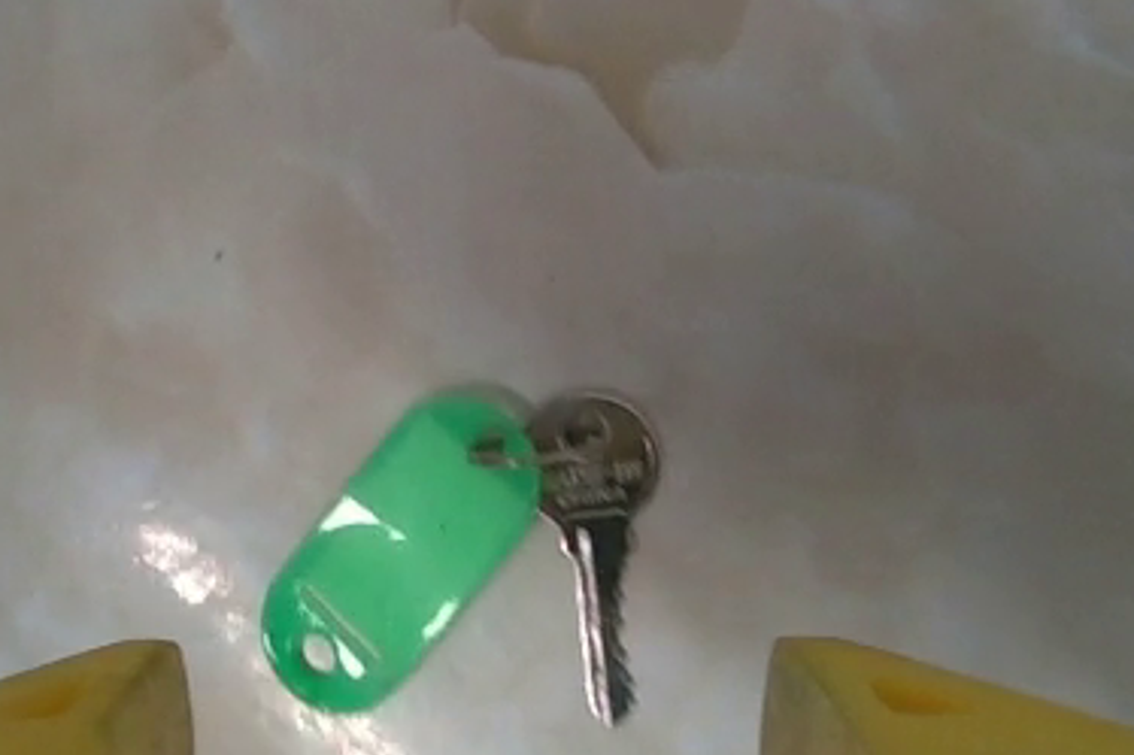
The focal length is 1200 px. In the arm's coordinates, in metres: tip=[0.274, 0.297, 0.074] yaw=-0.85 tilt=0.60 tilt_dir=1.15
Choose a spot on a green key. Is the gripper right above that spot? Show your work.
Green key: pixel (426, 523)
Where the gripper would land: (605, 564)
Gap right in the image ≈ -0.023 m
Gap up in the image ≈ 0.006 m
Image right, in the arm's axes = (cos(yaw), sin(yaw)) = (cos(-0.85), sin(-0.85)) = (0.660, -0.751)
Image up, in the arm's axes = (-sin(yaw), cos(yaw)) = (0.751, 0.660)
Move = gap right · image right + gap up · image up = -0.023 · (0.660, -0.751) + 0.006 · (0.751, 0.660) = (-0.011, 0.021) m
Target = tip + move = (0.274, 0.297) + (-0.011, 0.021) = (0.263, 0.318) m
Length of the move = √((-0.011)² + 0.021²) = 0.024 m
Lined up (within 0.02 m)? 0.024 ≥ 0.02, so no
